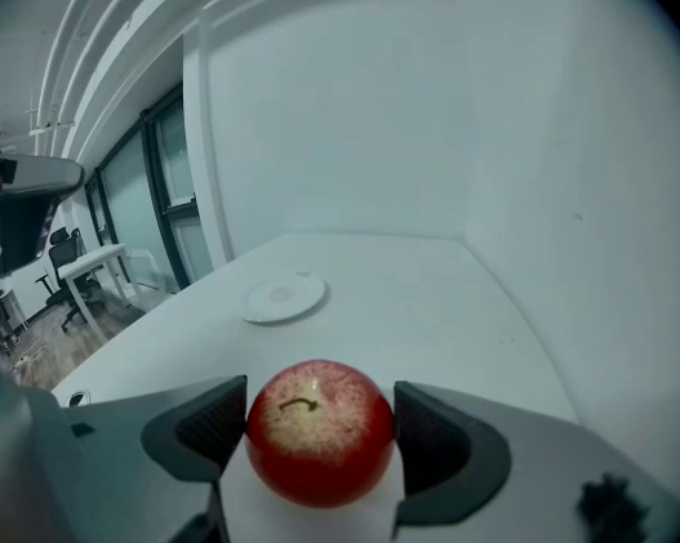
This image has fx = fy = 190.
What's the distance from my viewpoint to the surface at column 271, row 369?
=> 7.4 in
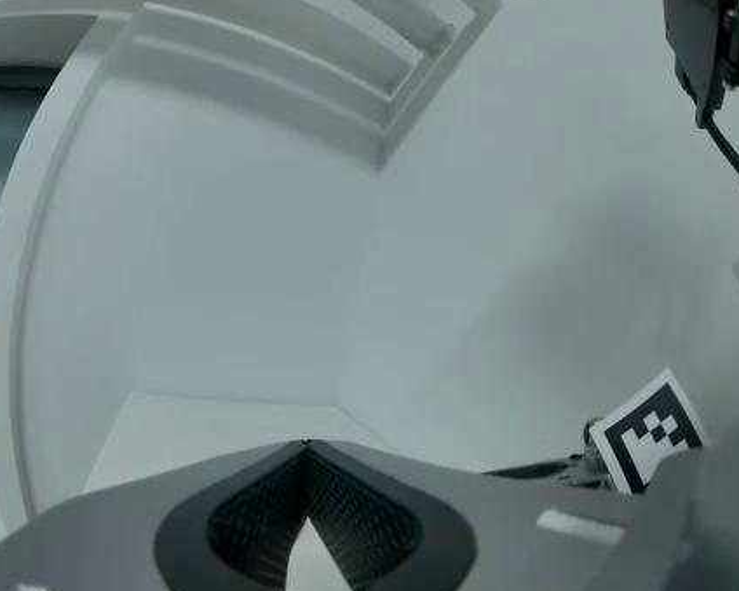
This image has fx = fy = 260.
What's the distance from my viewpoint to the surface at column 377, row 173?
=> 35.4 in
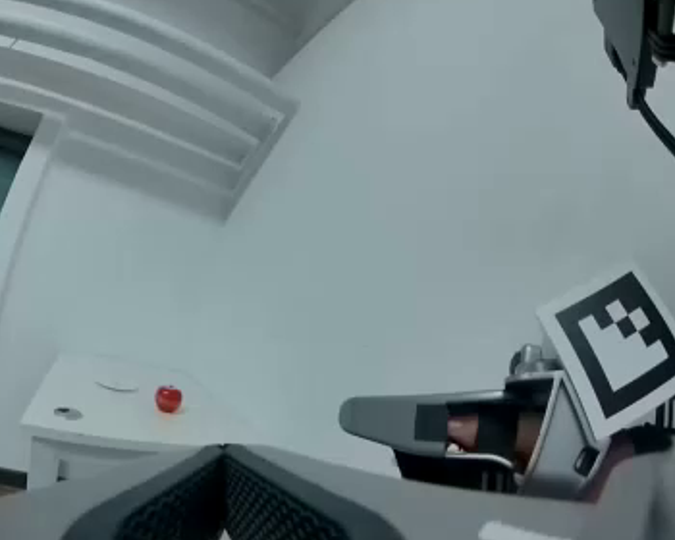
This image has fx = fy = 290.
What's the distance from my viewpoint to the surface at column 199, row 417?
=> 27.6 in
